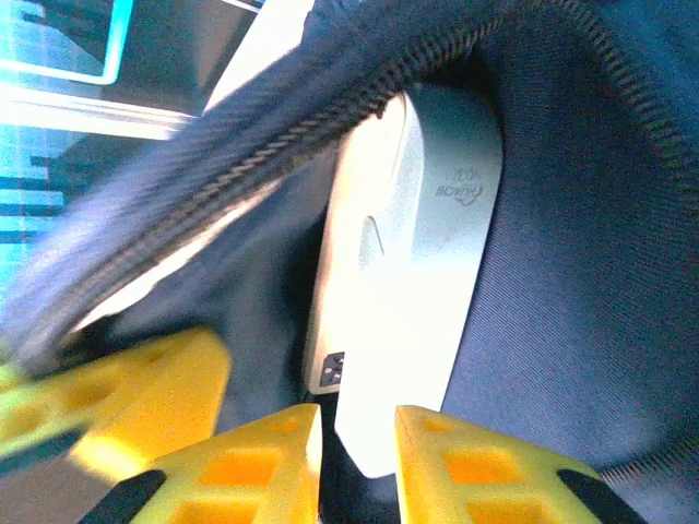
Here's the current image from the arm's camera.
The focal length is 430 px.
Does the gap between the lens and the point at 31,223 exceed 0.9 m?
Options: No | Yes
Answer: No
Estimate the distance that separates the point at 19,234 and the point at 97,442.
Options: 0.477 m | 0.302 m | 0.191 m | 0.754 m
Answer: 0.754 m
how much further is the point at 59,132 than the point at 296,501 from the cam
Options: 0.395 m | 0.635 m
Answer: 0.635 m
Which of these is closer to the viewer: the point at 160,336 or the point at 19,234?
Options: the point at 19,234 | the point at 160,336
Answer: the point at 160,336
